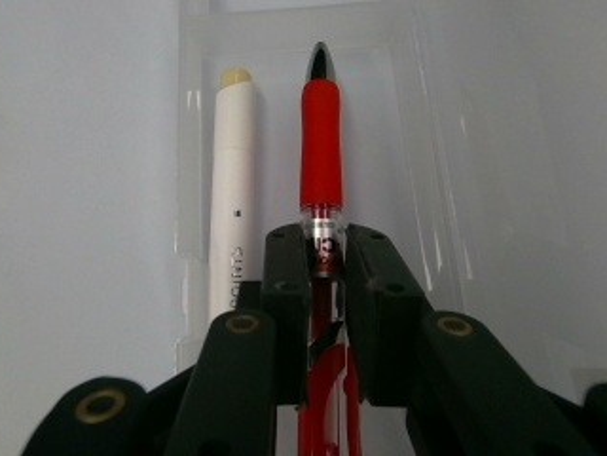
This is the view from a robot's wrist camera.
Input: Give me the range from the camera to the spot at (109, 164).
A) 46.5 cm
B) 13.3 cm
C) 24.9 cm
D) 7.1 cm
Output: B
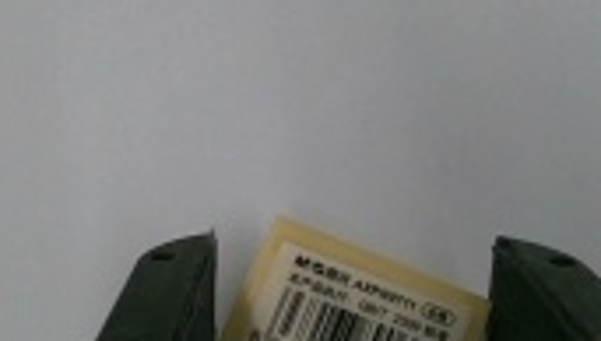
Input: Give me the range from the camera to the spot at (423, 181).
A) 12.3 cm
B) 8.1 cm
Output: A
